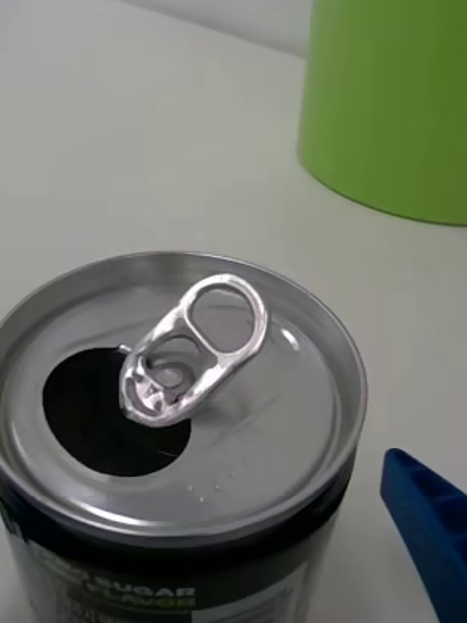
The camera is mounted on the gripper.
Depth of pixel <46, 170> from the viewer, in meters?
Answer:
About 0.340 m from the camera.
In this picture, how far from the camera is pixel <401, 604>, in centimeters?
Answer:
Roughly 16.7 cm from the viewpoint.
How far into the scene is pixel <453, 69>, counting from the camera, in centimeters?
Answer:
Maybe 27.0 cm.
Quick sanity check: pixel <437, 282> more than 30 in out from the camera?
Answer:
nope
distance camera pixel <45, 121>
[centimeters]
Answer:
Looks like 39.0 cm.
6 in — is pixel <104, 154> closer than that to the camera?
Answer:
nope
